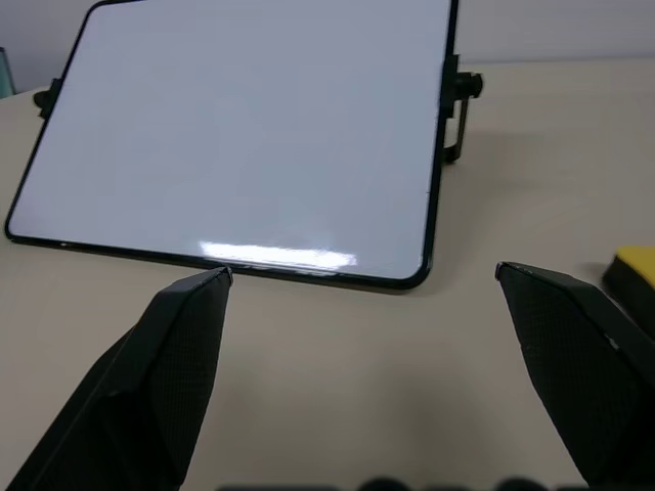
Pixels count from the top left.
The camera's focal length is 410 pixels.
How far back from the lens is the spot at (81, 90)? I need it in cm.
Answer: 31.6 cm
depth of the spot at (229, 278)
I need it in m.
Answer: 0.105 m
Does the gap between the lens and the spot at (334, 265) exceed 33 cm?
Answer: No
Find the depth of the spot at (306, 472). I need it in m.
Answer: 0.147 m
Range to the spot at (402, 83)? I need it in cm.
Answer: 24.0 cm
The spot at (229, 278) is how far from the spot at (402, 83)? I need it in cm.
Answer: 18.6 cm
